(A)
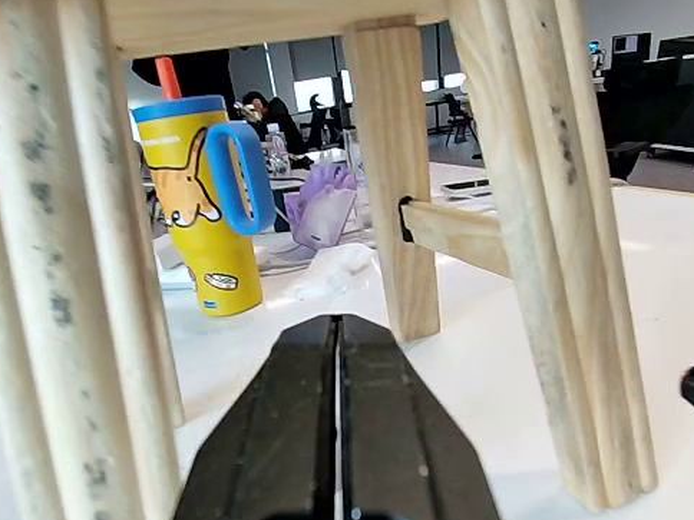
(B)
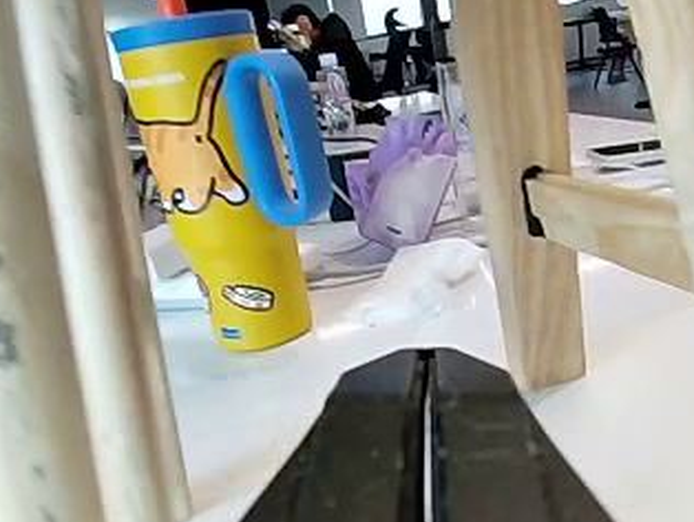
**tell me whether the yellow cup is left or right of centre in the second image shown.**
left

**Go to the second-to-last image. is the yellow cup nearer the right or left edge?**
left

